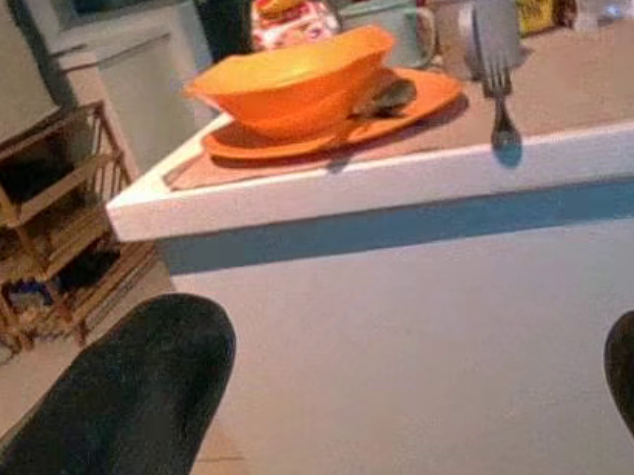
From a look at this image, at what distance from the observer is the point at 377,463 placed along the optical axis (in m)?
0.614

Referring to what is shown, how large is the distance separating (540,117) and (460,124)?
6.1cm

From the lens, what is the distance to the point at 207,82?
58.7 cm

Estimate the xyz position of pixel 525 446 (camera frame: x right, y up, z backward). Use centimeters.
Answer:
(19.3, -19.4, -55.8)

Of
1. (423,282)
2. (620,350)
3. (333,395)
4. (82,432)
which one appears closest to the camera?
(82,432)

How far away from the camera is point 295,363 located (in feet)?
1.866

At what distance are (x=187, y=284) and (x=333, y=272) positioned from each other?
133mm

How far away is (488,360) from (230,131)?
1.006 feet

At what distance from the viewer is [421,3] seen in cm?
73.0

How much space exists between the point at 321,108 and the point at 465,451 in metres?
0.342

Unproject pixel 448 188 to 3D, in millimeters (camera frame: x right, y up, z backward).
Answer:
(93, 34, -440)

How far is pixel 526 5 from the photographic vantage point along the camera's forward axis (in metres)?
0.696

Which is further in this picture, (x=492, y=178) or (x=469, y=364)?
(x=469, y=364)

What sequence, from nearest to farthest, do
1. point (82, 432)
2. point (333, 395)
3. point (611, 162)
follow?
point (82, 432)
point (611, 162)
point (333, 395)

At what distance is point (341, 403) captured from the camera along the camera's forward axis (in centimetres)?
58.1

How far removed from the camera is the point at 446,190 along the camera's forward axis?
17.33 inches

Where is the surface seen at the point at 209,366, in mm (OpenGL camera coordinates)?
(-15, -19, -91)

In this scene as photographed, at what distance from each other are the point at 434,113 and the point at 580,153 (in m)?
0.143

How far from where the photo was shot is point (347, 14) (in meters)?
0.648

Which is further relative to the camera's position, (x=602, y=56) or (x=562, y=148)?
(x=602, y=56)

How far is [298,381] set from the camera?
1.901ft

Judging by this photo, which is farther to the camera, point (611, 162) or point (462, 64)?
point (462, 64)
